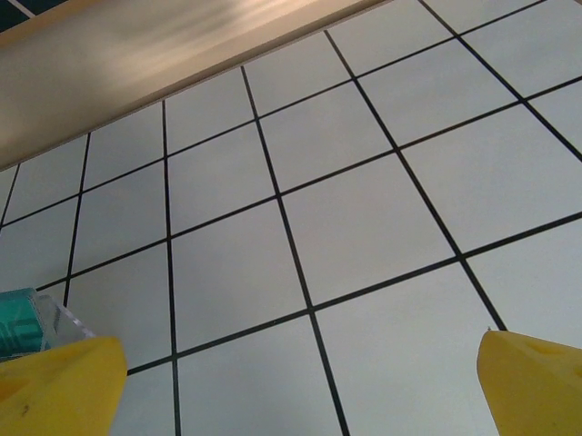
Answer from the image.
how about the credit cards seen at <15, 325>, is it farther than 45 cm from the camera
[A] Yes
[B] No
[B]
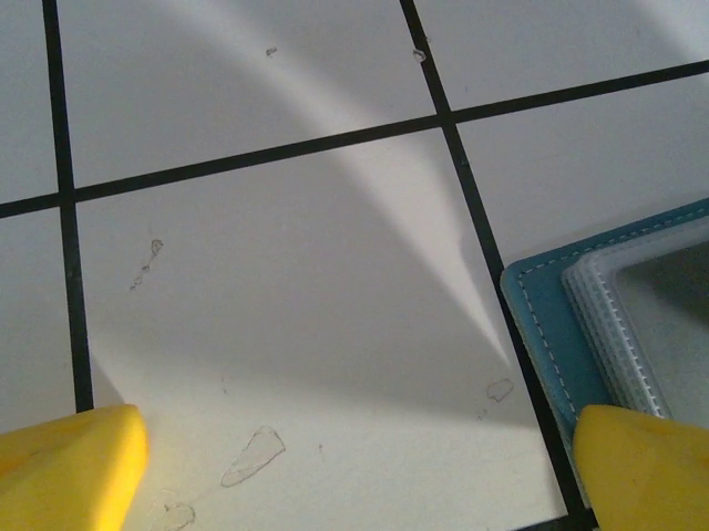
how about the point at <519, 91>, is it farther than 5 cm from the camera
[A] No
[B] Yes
[B]
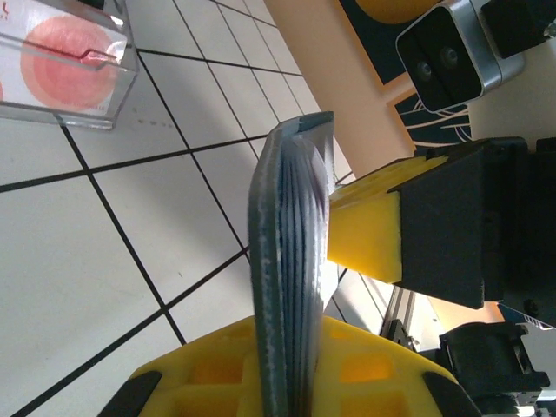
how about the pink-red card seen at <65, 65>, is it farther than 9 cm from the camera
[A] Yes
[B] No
[A]
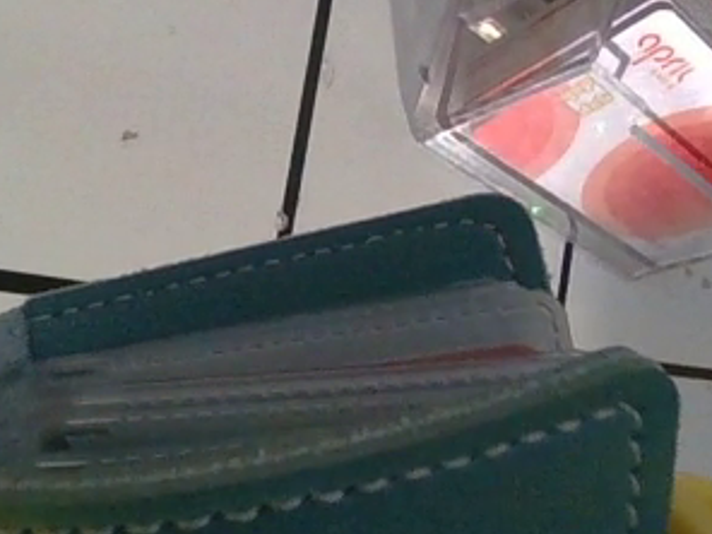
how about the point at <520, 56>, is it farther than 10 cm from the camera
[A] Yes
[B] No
[A]
